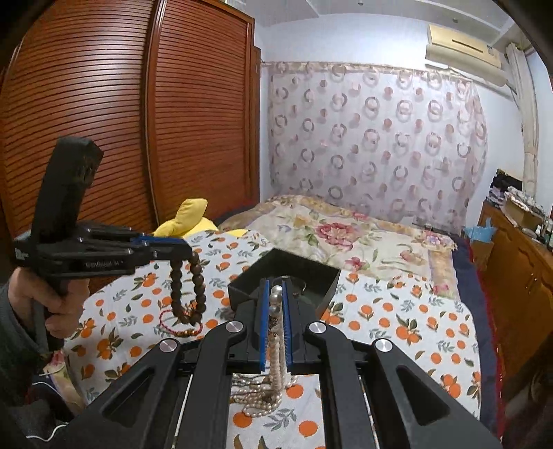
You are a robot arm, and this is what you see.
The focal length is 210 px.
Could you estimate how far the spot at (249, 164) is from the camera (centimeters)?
140.2
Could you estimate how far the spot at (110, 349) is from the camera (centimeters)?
21.5
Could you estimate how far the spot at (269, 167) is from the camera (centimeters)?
239.1
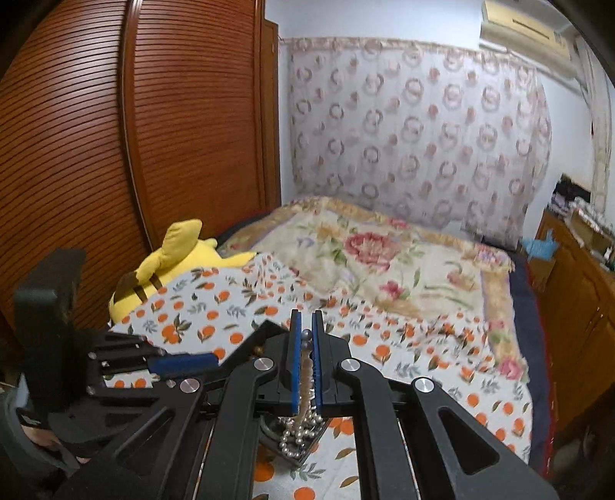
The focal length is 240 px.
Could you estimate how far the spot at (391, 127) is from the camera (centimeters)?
158.5
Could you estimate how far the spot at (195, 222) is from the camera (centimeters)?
60.5
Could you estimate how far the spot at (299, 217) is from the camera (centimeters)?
120.6
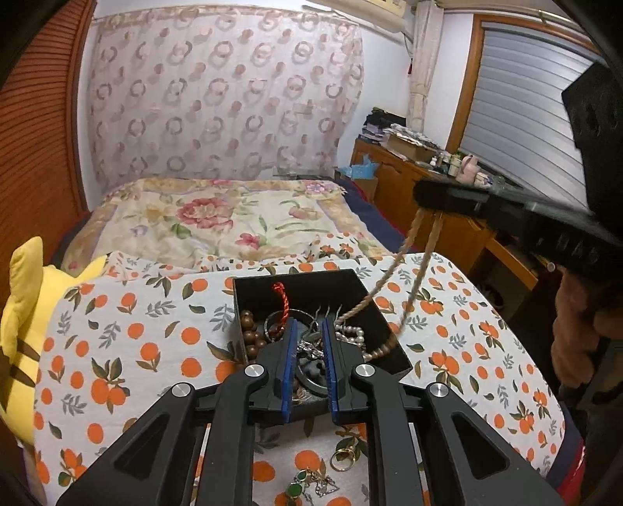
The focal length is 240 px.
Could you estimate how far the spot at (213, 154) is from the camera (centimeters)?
168.0
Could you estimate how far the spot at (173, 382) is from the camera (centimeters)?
17.3
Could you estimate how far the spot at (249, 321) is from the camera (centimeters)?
20.9
